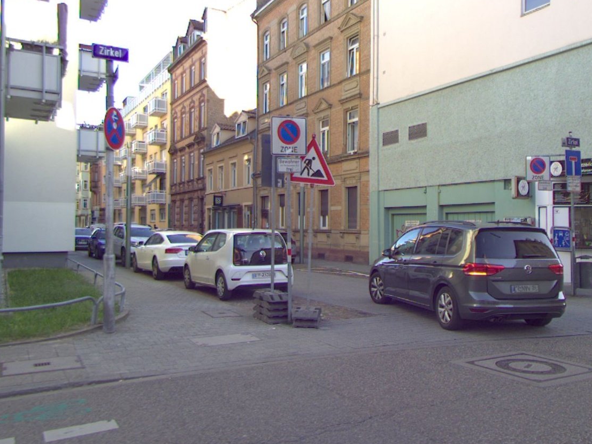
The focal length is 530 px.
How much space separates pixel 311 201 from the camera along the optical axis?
26471mm

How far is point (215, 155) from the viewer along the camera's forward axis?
126ft

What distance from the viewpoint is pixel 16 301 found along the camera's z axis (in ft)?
29.2

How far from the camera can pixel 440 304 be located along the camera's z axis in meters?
8.09

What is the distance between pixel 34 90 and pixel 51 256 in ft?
28.0

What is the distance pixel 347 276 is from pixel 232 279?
5838 millimetres

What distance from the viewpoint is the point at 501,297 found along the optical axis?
7.25 meters

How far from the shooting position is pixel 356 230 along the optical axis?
2283 centimetres

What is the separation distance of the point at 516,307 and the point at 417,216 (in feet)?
42.9

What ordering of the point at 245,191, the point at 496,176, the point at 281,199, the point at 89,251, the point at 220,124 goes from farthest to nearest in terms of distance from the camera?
the point at 220,124
the point at 245,191
the point at 281,199
the point at 89,251
the point at 496,176

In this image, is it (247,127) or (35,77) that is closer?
(35,77)

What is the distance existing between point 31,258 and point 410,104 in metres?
14.3

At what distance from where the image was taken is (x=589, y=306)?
33.0 feet

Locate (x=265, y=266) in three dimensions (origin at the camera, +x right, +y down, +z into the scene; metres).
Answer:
(-0.64, 0.91, 11.23)

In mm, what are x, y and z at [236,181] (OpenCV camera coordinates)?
(-3992, -2621, 35197)

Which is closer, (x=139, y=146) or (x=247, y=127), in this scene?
(x=247, y=127)

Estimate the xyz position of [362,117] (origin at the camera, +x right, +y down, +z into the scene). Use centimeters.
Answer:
(290, -433, 2262)

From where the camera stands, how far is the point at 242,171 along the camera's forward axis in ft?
112

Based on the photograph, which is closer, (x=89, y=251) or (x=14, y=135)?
(x=14, y=135)

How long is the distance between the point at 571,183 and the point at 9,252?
1632 cm

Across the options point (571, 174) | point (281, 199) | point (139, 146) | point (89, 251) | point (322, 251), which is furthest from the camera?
point (139, 146)

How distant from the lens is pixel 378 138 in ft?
70.7

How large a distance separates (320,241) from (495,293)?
18510 mm
